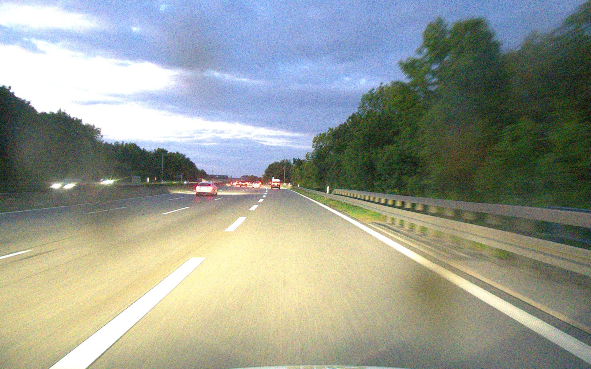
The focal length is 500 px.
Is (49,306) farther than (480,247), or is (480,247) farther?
(480,247)

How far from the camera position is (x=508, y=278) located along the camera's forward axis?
771 centimetres

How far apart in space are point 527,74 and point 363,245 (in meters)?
11.2

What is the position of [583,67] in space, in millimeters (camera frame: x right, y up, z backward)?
(9808, 3776, -17201)

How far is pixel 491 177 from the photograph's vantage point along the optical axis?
16.4 metres

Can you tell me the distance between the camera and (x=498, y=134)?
20.2 m

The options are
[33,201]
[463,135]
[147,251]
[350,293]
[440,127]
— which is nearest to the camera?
[350,293]

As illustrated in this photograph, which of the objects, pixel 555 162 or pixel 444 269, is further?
pixel 555 162

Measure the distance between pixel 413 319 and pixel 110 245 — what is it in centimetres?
867

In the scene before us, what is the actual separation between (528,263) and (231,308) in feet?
19.1

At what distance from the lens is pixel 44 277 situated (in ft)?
26.5

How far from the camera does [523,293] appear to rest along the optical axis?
675 centimetres

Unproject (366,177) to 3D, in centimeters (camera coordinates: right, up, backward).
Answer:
(472, 29, -3567)

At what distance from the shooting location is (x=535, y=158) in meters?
17.2

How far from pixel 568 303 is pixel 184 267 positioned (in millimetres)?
6106

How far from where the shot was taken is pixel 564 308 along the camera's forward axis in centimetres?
593

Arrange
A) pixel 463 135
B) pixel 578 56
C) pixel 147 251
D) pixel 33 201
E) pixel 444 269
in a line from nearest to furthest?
pixel 444 269, pixel 147 251, pixel 578 56, pixel 463 135, pixel 33 201

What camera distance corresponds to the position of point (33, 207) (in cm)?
2620

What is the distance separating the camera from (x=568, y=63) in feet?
55.3

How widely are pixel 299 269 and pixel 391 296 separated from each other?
2435mm

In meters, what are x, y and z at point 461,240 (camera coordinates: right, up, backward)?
(4.04, -1.40, -12.47)

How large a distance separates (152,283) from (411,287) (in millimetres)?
3907

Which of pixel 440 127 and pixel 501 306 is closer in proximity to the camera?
pixel 501 306
